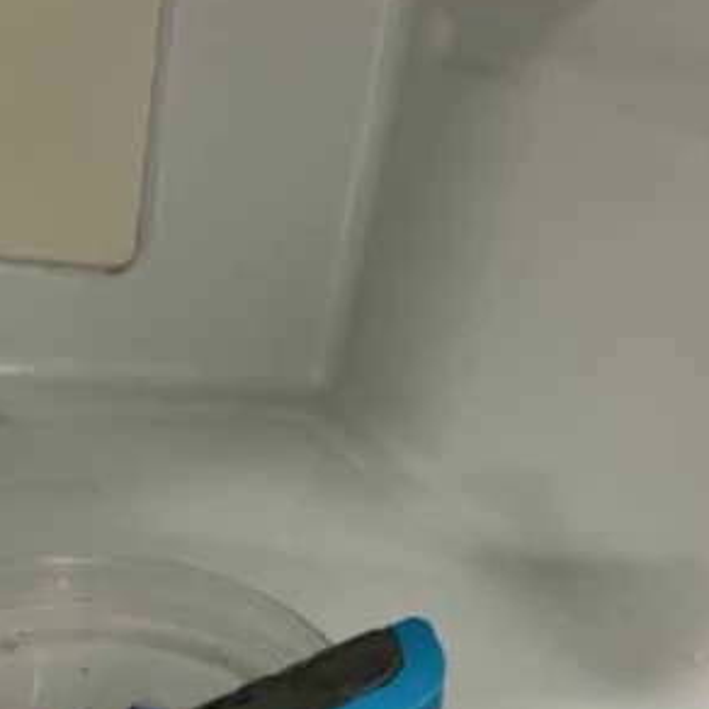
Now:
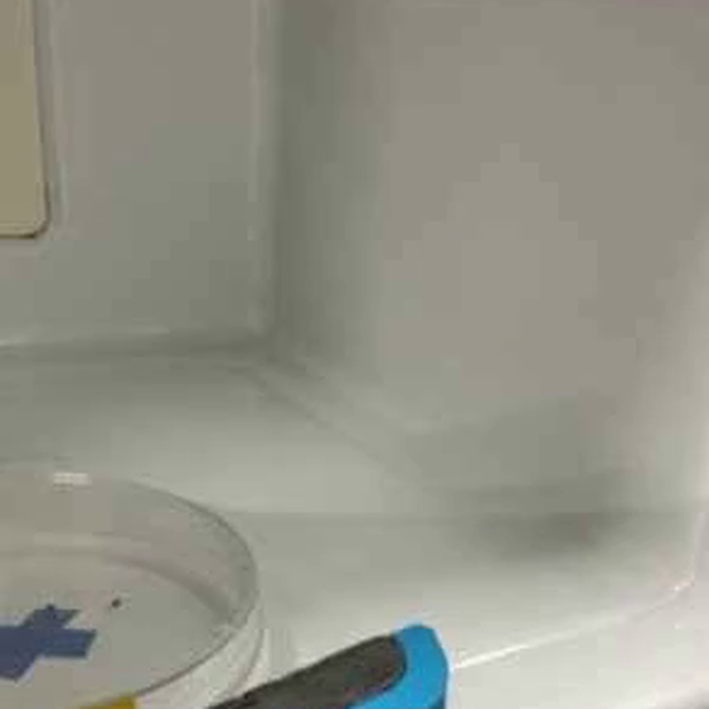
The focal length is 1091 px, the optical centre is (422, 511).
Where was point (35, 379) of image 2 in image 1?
[99, 417]
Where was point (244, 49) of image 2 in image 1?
[356, 112]
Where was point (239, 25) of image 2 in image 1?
[356, 87]
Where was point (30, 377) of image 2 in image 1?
[94, 414]
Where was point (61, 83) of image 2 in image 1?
[172, 123]
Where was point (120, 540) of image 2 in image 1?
[213, 640]
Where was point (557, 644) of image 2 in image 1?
out of view
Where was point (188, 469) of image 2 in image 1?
[259, 545]
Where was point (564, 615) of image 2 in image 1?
out of view
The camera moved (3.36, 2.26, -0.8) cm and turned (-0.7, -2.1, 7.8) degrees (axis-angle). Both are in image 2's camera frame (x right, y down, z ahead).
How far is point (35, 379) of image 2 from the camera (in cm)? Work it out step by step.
Match in image 1: (99, 417)
Lens distortion: small
With the camera's turn undone = (99, 417) rotated by (0.7, 2.1, -7.8) degrees = (131, 446)
Parallax in x = 131 - 35 = 96 px
Pixels from centre = 131 - 422 = -291 px
Depth = (focal length * move right - pixels from centre * move ahead) / parallax = (1091 * 3.36 - (-291) * (-0.8)) / 96 = (3665.76 - 232.8) / 96 = 3432.96 / 96 = 35.8 cm
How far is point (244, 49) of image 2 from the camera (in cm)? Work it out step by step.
Match in image 1: (356, 112)
Lens distortion: small
With the camera's turn undone = (356, 112) rotated by (0.7, 2.1, -7.8) degrees = (341, 108)
Parallax in x = 341 - 244 = 97 px
Pixels from centre = 341 - 422 = -81 px
Depth = (focal length * move right - pixels from centre * move ahead) / parallax = (1091 * 3.36 - (-81) * (-0.8)) / 97 = (3665.76 - 64.8) / 97 = 3600.96 / 97 = 37.1 cm
